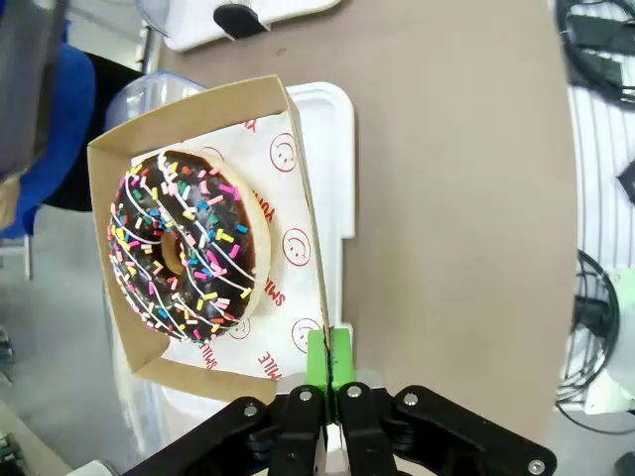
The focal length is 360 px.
**Please tell me the depth of the sprinkle donut seen at (x=190, y=249) as seen from the camera.**
5.8 inches.

**Compute the depth of the surface at (x=91, y=366) in camera coordinates.**
79.8 inches.

**Is the surface at (x=335, y=117) nearer the camera than the surface at (x=146, y=250) is? True or false?**
False.

**Please tell me the depth of the surface at (x=408, y=365) as seen from the camera.**
15.5 inches.

**Of the surface at (x=272, y=197) and the surface at (x=554, y=204), which sits deeper in the scene?**
The surface at (x=554, y=204).

